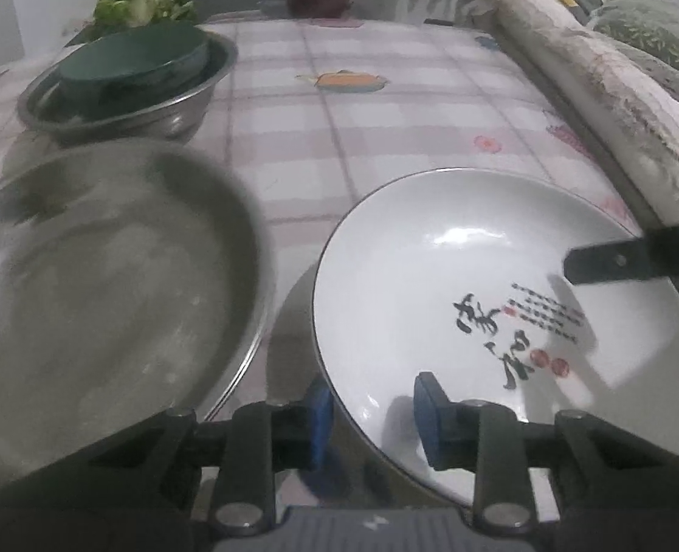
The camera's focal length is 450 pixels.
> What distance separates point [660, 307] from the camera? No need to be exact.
7 in
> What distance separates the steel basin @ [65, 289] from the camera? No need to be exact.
8 in
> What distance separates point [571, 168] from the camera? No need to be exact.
12 in
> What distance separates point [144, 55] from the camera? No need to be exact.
11 in
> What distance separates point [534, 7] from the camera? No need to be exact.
18 in
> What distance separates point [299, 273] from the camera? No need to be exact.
9 in
